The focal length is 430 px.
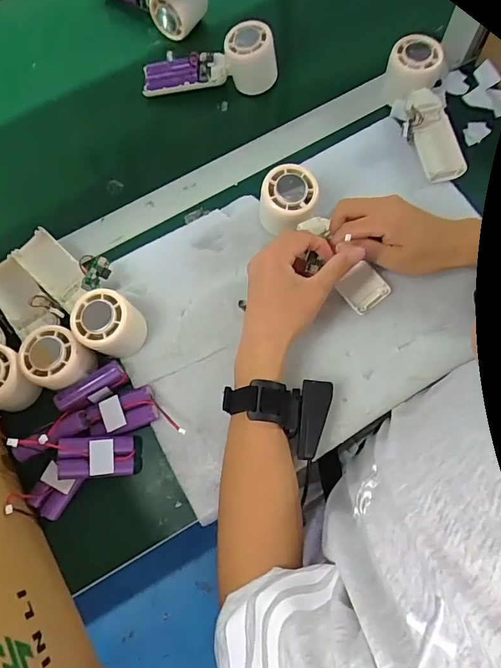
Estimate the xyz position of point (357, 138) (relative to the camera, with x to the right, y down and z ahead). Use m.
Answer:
(0.123, -0.225, 0.504)

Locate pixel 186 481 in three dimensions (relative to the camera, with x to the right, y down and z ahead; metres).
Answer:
(-0.060, 0.138, 0.402)

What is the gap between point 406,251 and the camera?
39.3 cm

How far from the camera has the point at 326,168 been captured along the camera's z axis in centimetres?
49.6

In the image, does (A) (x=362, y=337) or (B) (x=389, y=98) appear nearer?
(A) (x=362, y=337)

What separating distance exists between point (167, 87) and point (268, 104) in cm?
12.9

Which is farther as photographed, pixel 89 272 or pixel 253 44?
pixel 253 44

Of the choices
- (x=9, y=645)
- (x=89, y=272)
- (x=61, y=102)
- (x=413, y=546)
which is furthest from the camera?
(x=61, y=102)

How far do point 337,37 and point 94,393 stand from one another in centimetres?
50.5

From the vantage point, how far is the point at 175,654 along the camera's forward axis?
0.983m

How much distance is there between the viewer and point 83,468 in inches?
15.25

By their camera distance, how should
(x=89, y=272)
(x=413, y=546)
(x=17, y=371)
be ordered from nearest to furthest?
1. (x=413, y=546)
2. (x=17, y=371)
3. (x=89, y=272)

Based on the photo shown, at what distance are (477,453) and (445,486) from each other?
2.4cm

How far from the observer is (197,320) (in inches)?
17.67

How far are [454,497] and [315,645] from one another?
111 millimetres

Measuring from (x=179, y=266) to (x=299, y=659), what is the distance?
357 millimetres

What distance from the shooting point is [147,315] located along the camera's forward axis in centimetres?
45.0

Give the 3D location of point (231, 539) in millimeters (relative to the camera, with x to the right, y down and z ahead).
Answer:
(-15, 161, 334)

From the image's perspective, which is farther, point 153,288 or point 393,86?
point 393,86

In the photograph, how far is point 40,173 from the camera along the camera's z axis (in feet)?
1.766

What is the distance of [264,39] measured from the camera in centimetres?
50.3

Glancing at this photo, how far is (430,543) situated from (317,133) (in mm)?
467

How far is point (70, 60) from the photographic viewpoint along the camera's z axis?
27.01 inches
